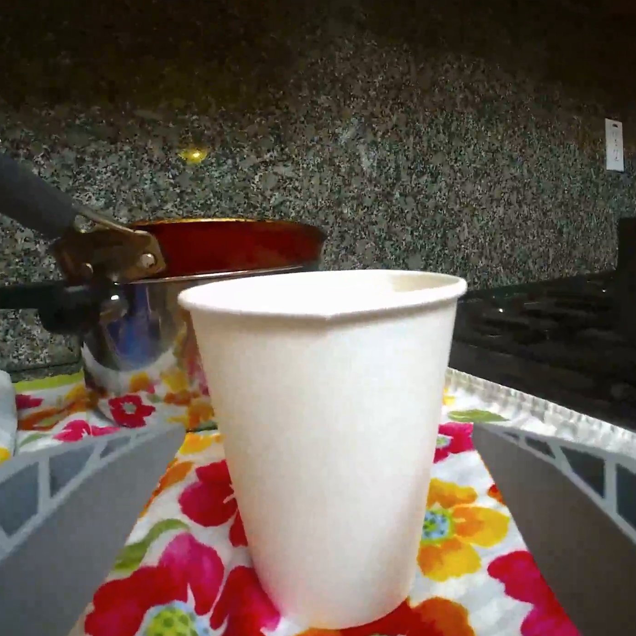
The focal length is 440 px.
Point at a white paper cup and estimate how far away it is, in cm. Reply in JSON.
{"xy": [325, 450], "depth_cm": 11.4}
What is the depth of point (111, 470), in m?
0.085
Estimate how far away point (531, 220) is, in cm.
80.8
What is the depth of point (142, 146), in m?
0.498
